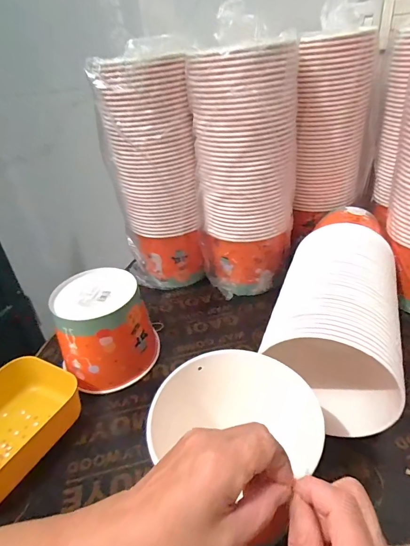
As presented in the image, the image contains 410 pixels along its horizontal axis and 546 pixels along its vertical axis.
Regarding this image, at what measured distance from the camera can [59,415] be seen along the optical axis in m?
0.45

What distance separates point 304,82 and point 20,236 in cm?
106.0

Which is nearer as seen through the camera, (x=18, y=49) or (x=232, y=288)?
(x=232, y=288)

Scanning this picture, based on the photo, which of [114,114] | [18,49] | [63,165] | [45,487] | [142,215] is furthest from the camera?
[63,165]

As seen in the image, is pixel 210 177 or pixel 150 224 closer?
pixel 210 177

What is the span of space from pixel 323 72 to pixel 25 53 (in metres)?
0.83

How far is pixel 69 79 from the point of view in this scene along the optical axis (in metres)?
1.08

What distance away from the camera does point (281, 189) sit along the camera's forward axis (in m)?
0.59

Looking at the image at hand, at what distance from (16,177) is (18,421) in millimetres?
858

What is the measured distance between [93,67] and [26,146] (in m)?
0.66

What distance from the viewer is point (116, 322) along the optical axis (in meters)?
0.50

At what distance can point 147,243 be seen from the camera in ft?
2.35

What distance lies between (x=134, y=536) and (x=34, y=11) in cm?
122.0

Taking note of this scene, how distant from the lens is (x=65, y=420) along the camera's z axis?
1.533ft

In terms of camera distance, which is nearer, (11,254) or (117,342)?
(117,342)

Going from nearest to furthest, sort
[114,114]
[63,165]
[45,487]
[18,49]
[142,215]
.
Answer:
[45,487]
[114,114]
[142,215]
[18,49]
[63,165]

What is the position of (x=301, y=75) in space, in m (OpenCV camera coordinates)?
(0.158, -0.323, 0.566)

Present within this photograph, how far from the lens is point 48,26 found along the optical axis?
3.233ft

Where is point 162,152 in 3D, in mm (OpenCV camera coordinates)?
(-73, -207, 596)

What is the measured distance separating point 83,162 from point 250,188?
0.89 meters

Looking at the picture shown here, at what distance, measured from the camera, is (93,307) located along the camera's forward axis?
0.51m

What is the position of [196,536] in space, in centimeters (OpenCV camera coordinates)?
(-0.5, 15.9, 20.8)

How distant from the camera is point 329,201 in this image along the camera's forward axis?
704 mm
